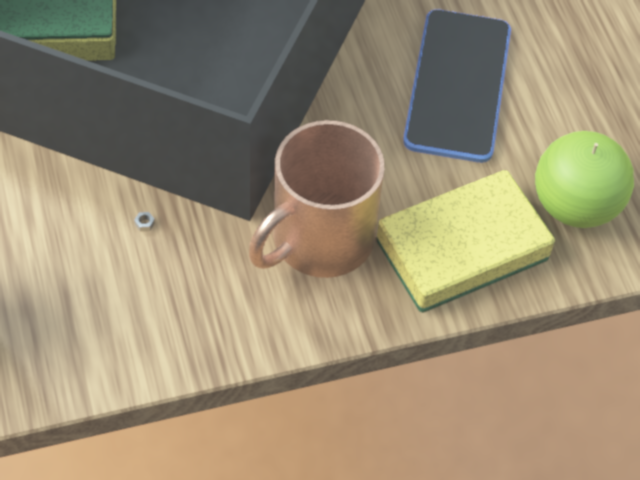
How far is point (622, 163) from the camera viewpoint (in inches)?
41.31

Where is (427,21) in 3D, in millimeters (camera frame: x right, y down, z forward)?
(88, -180, 1186)

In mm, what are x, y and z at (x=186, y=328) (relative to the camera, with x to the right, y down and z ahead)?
(-95, 63, 1029)

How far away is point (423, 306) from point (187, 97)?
0.737 feet

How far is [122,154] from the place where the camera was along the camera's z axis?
42.32 inches

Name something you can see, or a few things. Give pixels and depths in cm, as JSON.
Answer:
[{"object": "phone", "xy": [458, 86], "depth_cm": 115.0}, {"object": "mug", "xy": [324, 179], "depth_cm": 107.8}]

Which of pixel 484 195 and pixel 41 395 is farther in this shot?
pixel 484 195

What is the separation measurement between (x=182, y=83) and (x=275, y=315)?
0.731 feet

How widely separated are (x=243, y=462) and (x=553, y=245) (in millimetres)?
1007

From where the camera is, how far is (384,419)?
6.704ft

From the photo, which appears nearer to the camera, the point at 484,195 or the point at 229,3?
the point at 484,195

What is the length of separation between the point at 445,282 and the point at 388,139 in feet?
0.50

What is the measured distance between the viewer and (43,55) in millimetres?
1011

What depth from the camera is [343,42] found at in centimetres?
118.0

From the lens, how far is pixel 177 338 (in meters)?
1.02

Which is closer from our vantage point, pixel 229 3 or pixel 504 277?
pixel 504 277

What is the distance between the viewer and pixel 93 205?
3.554 feet

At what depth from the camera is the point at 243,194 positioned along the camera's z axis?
3.460 ft
